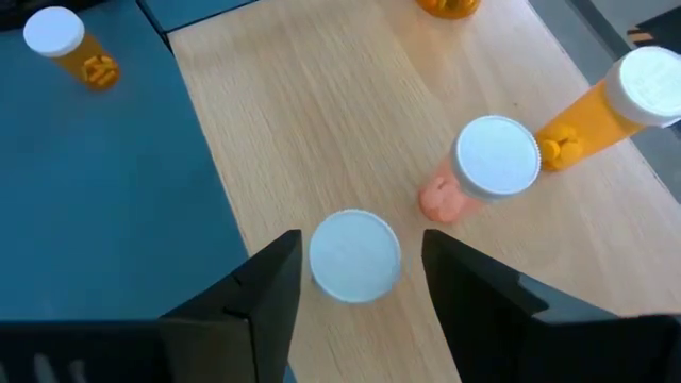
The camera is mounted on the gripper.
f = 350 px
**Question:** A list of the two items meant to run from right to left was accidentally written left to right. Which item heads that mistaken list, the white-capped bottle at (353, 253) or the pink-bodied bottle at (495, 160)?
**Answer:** the white-capped bottle

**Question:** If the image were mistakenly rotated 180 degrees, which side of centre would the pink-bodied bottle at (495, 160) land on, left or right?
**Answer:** left

